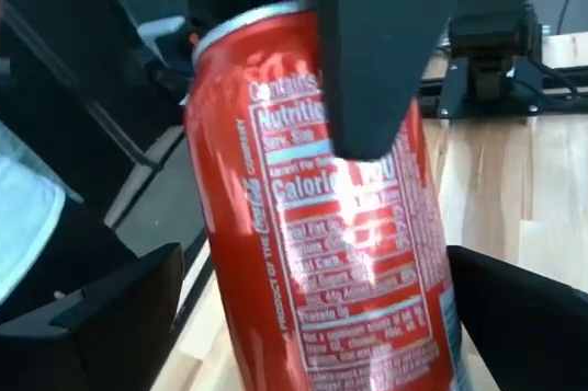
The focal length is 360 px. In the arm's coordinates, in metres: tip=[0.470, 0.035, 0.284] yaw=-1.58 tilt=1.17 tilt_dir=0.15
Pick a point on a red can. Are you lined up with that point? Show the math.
Red can: at (324, 228)
Spot straight below the gripper: (322, 257)
Error right in the image: about 0.008 m
Error up in the image: about -0.014 m (measured parallel to the ground, though from here the point appears above the landing spot)
Image right, in the arm's axes = (cos(yaw), sin(yaw)) = (cos(-1.58), sin(-1.58)) = (-0.009, -1.000)
Image up, in the arm's axes = (-sin(yaw), cos(yaw)) = (1.000, -0.009)
Move = error right * image right + error up * image up = 0.008 * (-0.009, -1.000) + (-0.014) * (1.000, -0.009) = (-0.014, -0.008) m
Target = tip + move = (0.470, 0.035) + (-0.014, -0.008) = (0.456, 0.027) m
Length of the move = sqrt((-0.014)^2 + (-0.008)^2) = 0.016 m
Lined up (within 0.02 m)? 0.016 < 0.02, so yes
